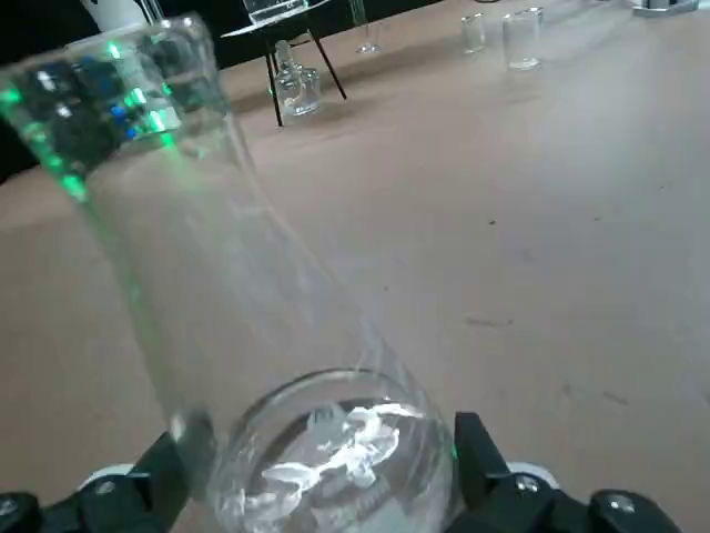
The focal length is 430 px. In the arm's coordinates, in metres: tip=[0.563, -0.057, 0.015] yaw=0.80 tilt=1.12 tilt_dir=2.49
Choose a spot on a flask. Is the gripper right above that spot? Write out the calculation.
Flask: pixel (279, 334)
Going straight down, the gripper lands at: (333, 420)
Error right in the image ~ -0.039 m
Error up in the image ~ 0.073 m
Image right, in the arm's axes = (cos(yaw), sin(yaw)) = (cos(0.80), sin(0.80)) = (0.697, 0.717)
Image up, in the arm's axes = (-sin(yaw), cos(yaw)) = (-0.717, 0.697)
Move = error right * image right + error up * image up = -0.039 * (0.697, 0.717) + 0.073 * (-0.717, 0.697) = (-0.080, 0.023) m
Goal = tip + move = (0.563, -0.057) + (-0.080, 0.023) = (0.483, -0.034) m
Distance to move = sqrt((-0.080)**2 + 0.023**2) = 0.083 m
Lined up (within 0.02 m)? 0.083 >= 0.02, so no
